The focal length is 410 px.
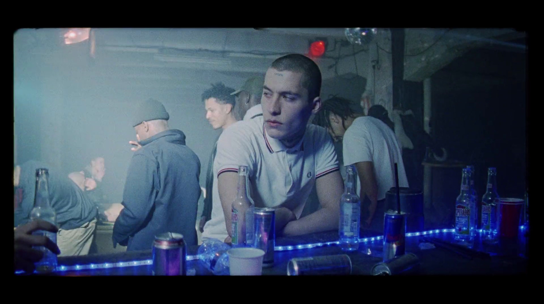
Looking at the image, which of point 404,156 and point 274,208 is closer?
point 274,208

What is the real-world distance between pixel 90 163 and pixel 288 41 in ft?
4.87

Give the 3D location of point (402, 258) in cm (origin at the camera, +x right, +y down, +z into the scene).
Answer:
(54, 45, 171)

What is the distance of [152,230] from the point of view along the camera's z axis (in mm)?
2553

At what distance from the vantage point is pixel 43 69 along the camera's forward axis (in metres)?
2.39

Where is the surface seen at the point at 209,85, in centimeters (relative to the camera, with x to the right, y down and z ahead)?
(-41, -43, 265)

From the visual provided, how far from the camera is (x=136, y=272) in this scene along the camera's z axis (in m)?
1.65

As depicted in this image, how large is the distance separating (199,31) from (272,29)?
1.58 feet

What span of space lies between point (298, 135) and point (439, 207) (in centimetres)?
155

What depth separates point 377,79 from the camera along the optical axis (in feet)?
10.5

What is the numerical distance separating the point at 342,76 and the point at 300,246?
4.60ft

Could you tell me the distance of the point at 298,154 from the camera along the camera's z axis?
8.95 feet

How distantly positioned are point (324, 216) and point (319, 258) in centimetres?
80

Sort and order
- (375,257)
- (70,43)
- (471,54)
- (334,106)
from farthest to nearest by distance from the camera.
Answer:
(471,54)
(334,106)
(70,43)
(375,257)

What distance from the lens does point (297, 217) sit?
106 inches

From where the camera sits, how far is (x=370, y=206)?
3.04 m

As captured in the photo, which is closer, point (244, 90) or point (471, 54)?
point (244, 90)

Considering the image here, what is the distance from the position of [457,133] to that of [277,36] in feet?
6.04

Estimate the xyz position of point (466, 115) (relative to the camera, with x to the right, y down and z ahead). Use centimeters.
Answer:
(168, -31, 354)

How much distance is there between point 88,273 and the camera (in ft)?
5.38

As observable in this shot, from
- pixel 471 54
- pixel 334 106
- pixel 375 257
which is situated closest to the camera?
pixel 375 257

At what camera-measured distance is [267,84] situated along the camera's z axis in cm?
270
